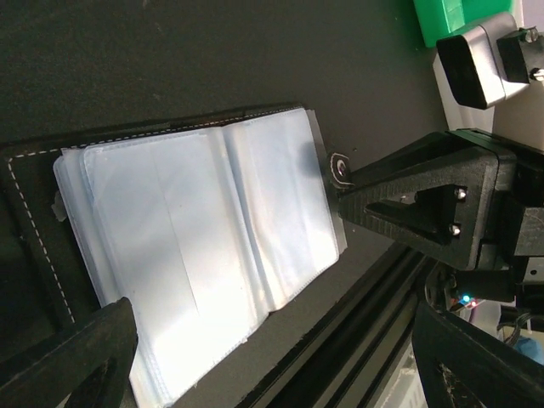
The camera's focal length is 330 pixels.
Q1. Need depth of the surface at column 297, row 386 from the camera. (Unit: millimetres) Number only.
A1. 207

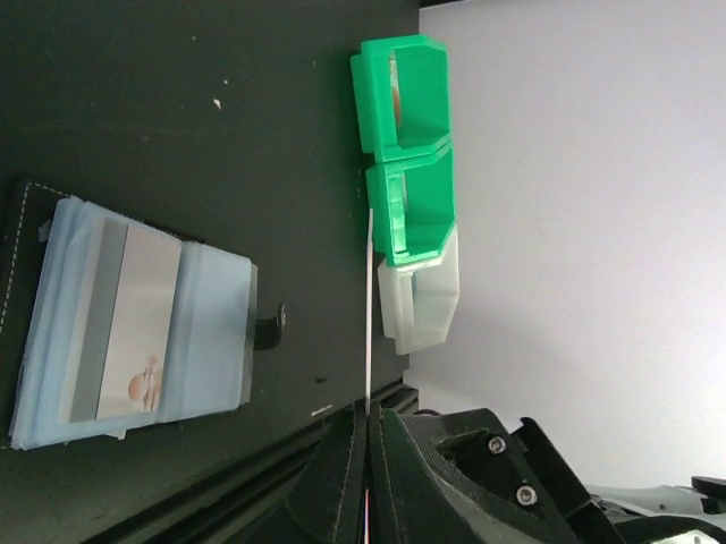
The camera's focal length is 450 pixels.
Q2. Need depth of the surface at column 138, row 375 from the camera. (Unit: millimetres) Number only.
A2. 207

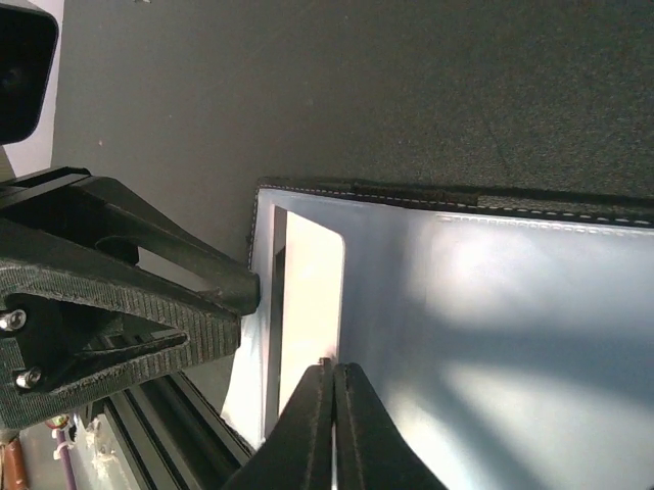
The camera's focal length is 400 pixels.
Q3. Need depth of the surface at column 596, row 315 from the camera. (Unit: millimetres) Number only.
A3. 74

